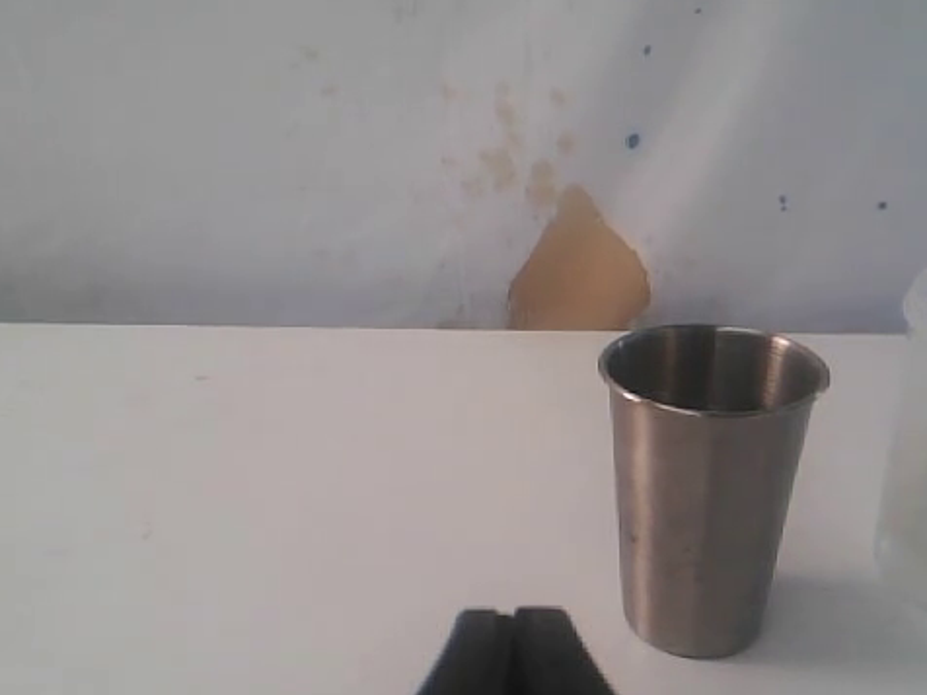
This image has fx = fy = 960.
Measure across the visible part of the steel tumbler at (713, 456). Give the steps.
Physical size ≈ 13.9 cm
Edge pixels: (713, 326), (713, 657)
Size in pixels = 657 − 326 = 331 px
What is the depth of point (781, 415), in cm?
33.4
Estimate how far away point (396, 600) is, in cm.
43.6
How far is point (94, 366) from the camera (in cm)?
66.6
